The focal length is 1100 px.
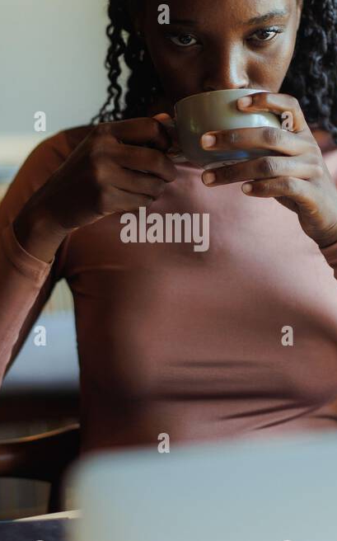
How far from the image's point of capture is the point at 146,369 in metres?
1.18

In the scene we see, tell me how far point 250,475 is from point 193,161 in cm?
54

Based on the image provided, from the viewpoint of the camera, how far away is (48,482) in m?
1.40

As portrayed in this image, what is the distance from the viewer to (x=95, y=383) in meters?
1.22

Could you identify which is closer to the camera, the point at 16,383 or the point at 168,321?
the point at 168,321

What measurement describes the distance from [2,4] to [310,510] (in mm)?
3996

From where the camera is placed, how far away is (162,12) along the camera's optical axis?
3.54ft

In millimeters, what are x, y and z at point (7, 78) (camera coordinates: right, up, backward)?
(-637, 756, -4320)

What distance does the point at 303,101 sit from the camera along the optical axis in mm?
1288

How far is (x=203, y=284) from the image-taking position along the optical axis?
1.20m

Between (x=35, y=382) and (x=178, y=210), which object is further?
(x=35, y=382)

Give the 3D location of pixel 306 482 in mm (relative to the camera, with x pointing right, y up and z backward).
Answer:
(65, -99, -516)

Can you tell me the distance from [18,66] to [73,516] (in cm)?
397

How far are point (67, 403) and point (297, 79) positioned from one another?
1065 mm

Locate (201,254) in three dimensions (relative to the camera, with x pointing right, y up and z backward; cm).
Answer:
(4, 2, -121)

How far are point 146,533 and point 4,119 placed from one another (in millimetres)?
3974

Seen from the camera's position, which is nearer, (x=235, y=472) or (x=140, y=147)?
(x=235, y=472)

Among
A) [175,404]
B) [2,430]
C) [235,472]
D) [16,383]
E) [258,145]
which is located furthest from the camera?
[2,430]

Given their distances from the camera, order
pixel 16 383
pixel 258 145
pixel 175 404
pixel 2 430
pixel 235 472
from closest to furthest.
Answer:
1. pixel 235 472
2. pixel 258 145
3. pixel 175 404
4. pixel 16 383
5. pixel 2 430

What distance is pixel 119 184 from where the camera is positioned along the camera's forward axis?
1.04 metres

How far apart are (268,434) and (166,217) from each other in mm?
265

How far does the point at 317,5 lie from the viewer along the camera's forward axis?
4.10 ft

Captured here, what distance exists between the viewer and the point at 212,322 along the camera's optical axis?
1.19 metres
